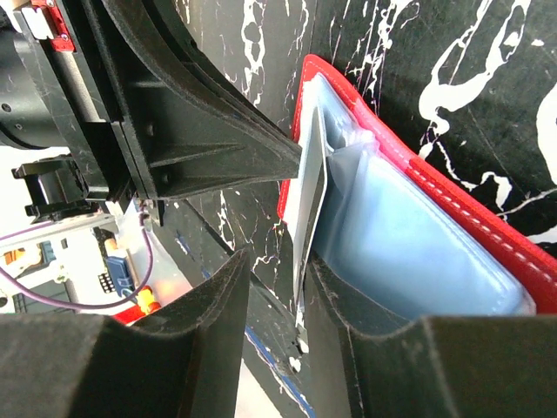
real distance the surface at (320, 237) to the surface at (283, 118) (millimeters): 91
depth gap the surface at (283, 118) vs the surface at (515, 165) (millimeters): 91
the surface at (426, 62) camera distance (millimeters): 127
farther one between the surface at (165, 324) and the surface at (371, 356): surface at (165, 324)
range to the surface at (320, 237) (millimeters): 142
